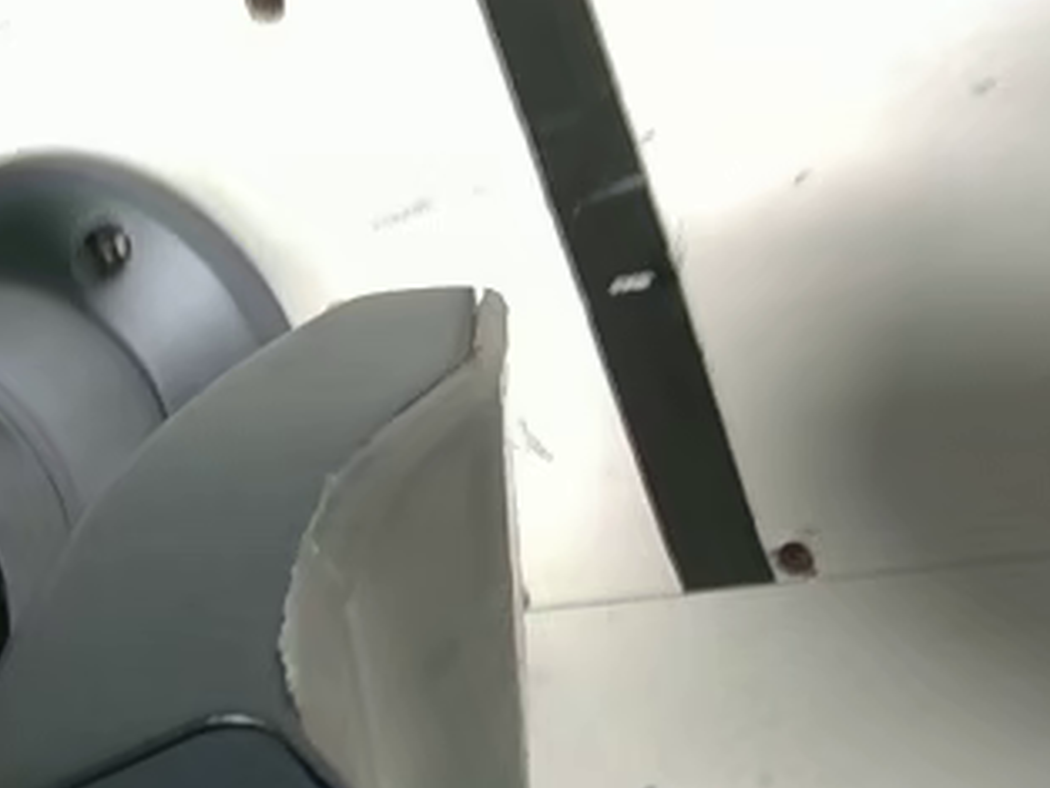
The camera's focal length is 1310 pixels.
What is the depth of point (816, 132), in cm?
22.4
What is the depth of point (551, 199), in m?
0.245
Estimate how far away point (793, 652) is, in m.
0.273
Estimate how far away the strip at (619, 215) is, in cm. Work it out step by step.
True size ≈ 1.9 cm
Edge pixels: (560, 235), (656, 204)
Size in pixels = √((656 − 560)² + (235 − 204)²) = 101 px
Depth = focal length × true size ÷ size in pixels = 1310 × 1.9 ÷ 101 = 24.6 cm
